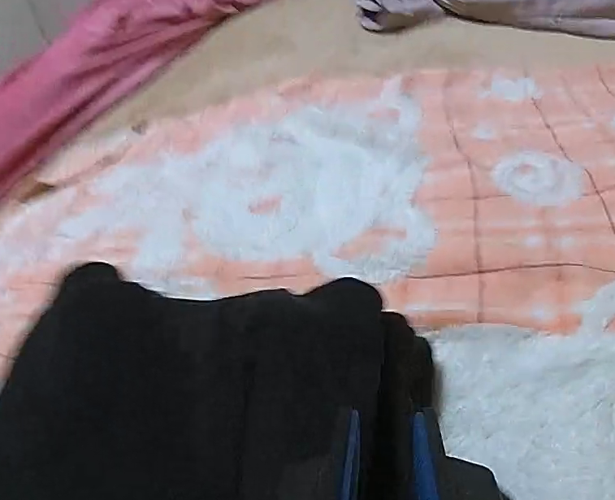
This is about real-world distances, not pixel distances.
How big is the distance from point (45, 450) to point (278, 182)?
0.26m

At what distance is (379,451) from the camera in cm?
15.2

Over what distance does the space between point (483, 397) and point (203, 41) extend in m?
1.07

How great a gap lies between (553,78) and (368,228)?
11.25 inches

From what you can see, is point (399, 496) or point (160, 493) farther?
point (160, 493)

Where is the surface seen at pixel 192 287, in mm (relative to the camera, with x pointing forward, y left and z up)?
(309, 73, -22)

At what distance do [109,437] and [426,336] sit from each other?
5.87 inches

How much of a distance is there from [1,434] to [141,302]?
101 mm

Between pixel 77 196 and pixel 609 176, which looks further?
pixel 77 196

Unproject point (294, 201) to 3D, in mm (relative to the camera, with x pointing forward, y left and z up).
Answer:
(354, 10, 35)

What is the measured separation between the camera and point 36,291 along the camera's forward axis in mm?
372

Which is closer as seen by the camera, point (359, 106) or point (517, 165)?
point (517, 165)

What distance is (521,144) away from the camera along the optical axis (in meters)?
0.34

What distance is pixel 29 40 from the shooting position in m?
2.37

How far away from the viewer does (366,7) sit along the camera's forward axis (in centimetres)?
72.8

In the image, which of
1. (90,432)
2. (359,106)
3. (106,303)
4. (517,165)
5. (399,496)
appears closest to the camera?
(399,496)

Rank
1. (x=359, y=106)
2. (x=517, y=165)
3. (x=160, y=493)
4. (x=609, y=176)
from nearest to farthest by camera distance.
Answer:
(x=160, y=493) → (x=609, y=176) → (x=517, y=165) → (x=359, y=106)

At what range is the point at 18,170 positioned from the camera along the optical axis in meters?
0.68

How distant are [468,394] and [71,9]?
9.368ft

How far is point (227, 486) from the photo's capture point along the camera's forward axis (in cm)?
16.1

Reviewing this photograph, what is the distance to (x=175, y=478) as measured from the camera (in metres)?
0.17

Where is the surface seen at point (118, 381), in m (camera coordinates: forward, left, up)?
(0.209, 0.087, -0.057)

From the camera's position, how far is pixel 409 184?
0.33m
